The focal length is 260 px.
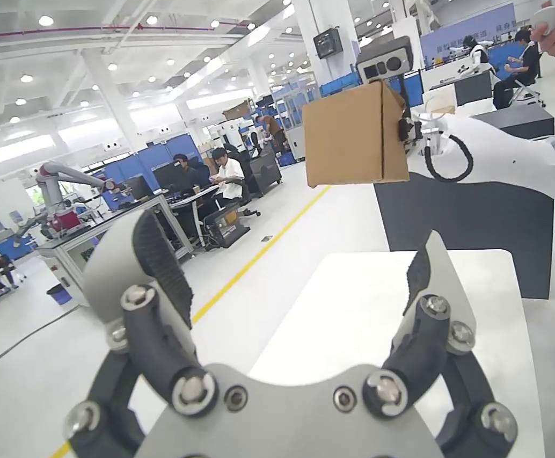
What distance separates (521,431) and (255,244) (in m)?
2.718

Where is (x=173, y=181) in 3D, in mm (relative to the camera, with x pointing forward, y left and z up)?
(3156, 1267, 574)

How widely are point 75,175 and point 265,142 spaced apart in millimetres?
3327

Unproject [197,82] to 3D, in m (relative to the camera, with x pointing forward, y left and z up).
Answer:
(6.445, 2.059, 3.742)

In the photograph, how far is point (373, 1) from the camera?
18.406ft

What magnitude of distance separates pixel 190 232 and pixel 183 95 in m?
4.773

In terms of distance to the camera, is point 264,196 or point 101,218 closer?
point 101,218

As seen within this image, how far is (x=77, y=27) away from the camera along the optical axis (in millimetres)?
4205

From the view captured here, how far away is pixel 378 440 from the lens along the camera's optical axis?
0.054 metres

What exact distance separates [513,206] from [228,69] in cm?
727.5

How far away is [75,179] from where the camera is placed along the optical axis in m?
2.804

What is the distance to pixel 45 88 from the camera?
218.24 inches

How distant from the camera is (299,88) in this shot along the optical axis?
5266mm

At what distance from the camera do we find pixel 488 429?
6.1 cm

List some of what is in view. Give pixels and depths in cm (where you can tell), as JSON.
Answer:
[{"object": "handheld controller", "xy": [552, 17]}, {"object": "white table", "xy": [387, 307], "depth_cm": 67.9}, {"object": "carton", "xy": [352, 138], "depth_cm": 21.1}]

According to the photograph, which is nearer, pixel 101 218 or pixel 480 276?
pixel 480 276

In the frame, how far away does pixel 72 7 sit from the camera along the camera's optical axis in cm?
375.6

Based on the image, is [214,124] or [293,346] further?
[214,124]
